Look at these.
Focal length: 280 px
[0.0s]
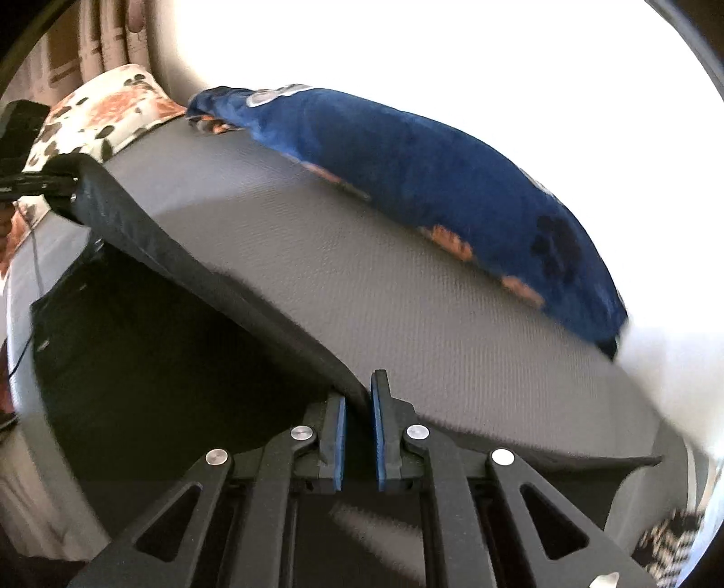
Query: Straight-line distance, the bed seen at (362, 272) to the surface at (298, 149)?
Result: Approx. 19.1 centimeters
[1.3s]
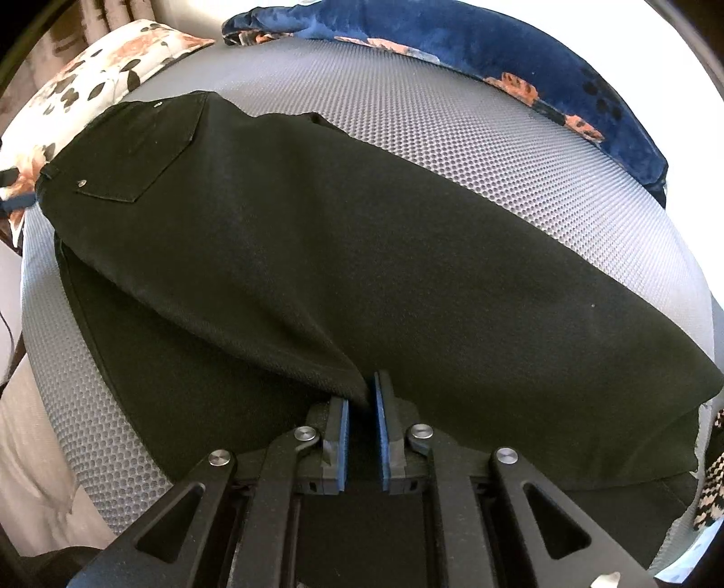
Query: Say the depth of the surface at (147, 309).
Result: Approx. 12.5 centimeters
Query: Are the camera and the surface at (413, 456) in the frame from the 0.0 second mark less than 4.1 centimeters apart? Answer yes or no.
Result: No
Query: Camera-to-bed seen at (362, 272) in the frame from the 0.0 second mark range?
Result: Approx. 28.3 centimeters
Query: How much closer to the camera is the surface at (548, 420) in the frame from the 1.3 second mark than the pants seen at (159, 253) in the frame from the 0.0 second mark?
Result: 2.6 centimeters
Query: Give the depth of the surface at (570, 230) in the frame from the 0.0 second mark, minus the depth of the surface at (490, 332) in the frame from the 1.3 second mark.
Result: 9.5 centimeters
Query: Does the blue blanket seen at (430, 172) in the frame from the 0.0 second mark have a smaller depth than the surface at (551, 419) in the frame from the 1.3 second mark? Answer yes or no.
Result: No
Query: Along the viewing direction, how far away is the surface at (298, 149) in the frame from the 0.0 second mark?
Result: Approx. 31.5 centimeters
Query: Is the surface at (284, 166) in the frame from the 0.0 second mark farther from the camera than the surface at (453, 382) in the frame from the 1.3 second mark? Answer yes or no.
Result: Yes
